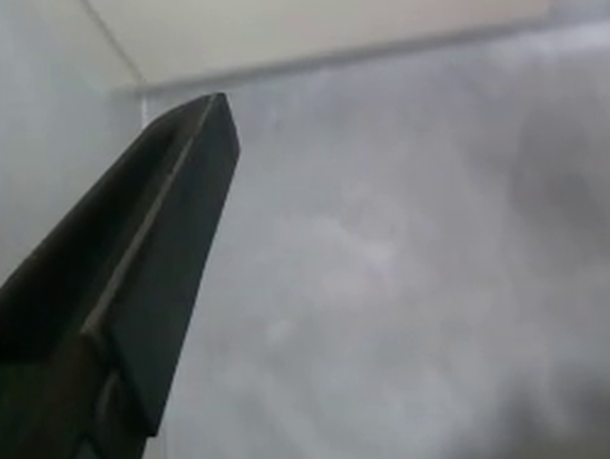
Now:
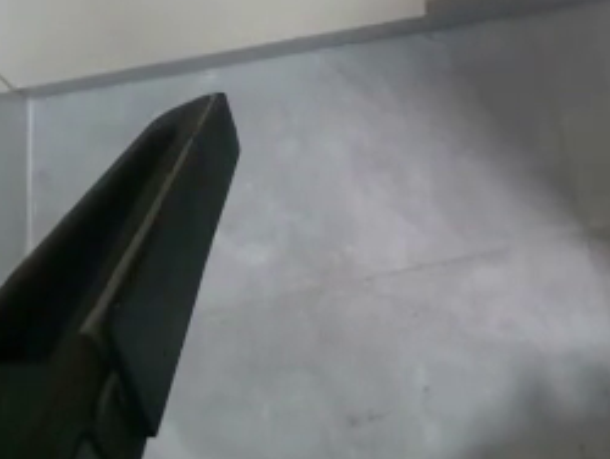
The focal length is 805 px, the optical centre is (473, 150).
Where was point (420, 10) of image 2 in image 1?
[544, 7]
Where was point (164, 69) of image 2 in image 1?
[278, 67]
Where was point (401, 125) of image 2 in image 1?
[514, 124]
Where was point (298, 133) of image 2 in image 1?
[413, 131]
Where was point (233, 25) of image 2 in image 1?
[366, 21]
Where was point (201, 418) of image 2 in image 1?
[332, 414]
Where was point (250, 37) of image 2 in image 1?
[378, 34]
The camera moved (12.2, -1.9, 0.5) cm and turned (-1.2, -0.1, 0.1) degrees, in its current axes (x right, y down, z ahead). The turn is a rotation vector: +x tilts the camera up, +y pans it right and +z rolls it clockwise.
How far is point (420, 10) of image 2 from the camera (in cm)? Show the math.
Same point in image 1: (544, 7)
Lens distortion: small
With the camera's turn undone = (544, 7) rotated by (1.2, 0.1, -0.1) degrees = (545, -11)
Shift in x = 545 - 420 = 125 px
Pixels from centre = 545 - 473 = 72 px
Depth = (focal length * move right - pixels from centre * move ahead) / shift = (805 * 12.2 - 72 * 0.5) / 125 = (9821 - 36) / 125 = 9785 / 125 = 78.3 cm
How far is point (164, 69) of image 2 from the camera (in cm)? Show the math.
Same point in image 1: (278, 67)
Lens distortion: small
With the camera's turn undone = (278, 67) rotated by (1.2, 0.1, -0.1) degrees = (279, 50)
Shift in x = 279 - 164 = 115 px
Pixels from centre = 279 - 473 = -194 px
Depth = (focal length * move right - pixels from centre * move ahead) / shift = (805 * 12.2 - (-194) * 0.5) / 115 = (9821 - (-97)) / 115 = 9918 / 115 = 86.2 cm
